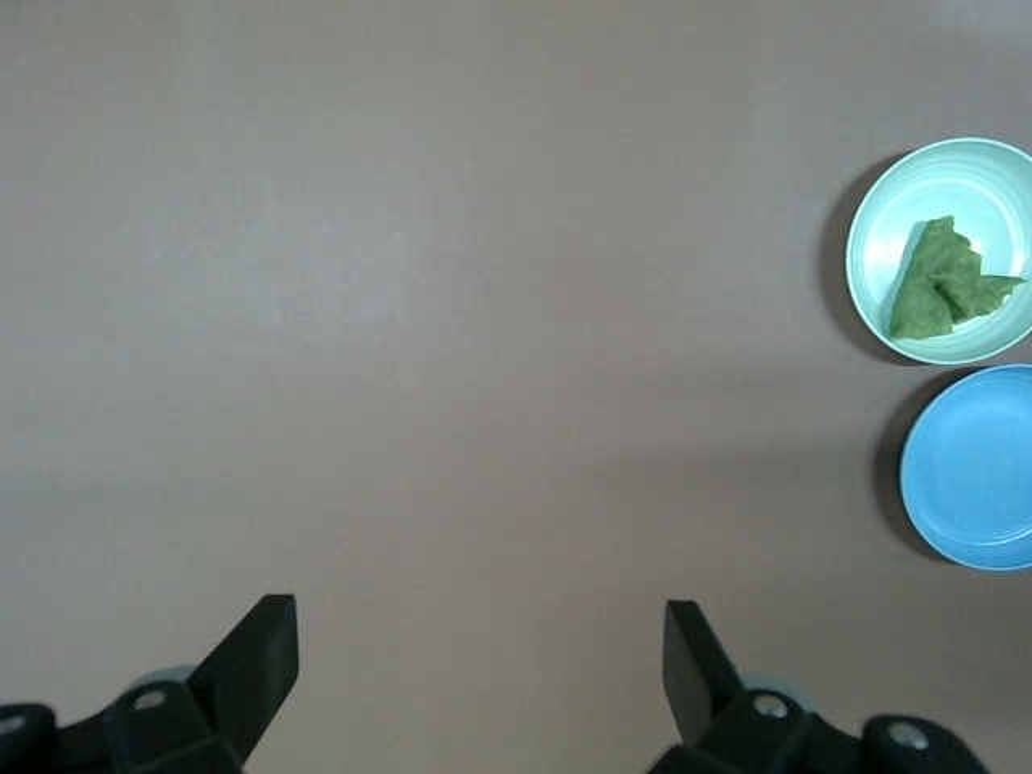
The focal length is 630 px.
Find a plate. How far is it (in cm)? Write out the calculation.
Pixel: (965, 463)
Edge pixels: (965, 378), (965, 563)
Size in pixels = 563 − 378 = 185 px
Actual size ≈ 18.1 cm
Depth = focal length × actual size ÷ size in pixels = 630 × 18.1 ÷ 185 = 61.6 cm
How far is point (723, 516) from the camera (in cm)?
61.2
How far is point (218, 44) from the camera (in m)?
0.561
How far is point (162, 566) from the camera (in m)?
0.625
